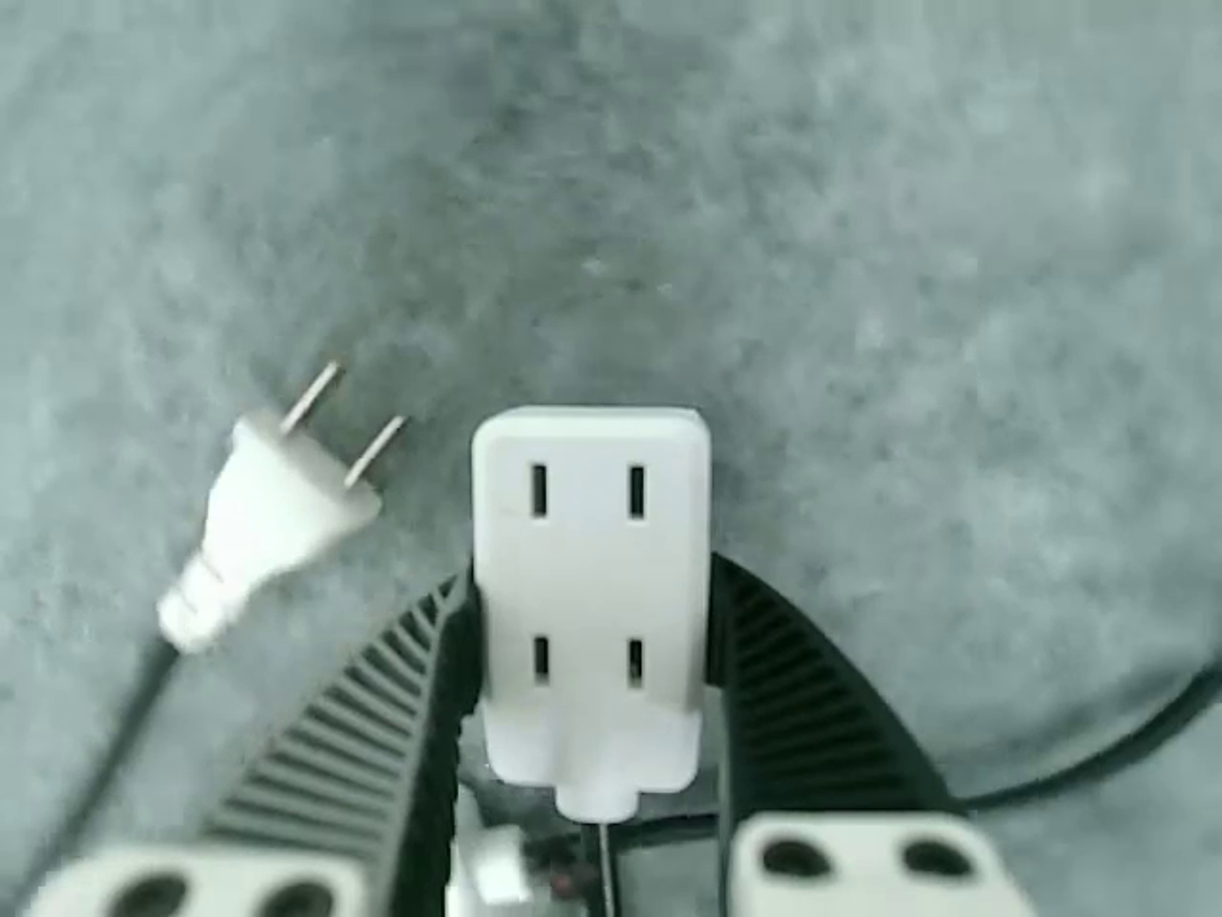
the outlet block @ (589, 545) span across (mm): 30
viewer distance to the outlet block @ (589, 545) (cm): 11
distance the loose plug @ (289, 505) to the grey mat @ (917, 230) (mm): 107
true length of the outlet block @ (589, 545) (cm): 6
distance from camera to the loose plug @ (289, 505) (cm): 14
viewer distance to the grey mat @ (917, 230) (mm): 124
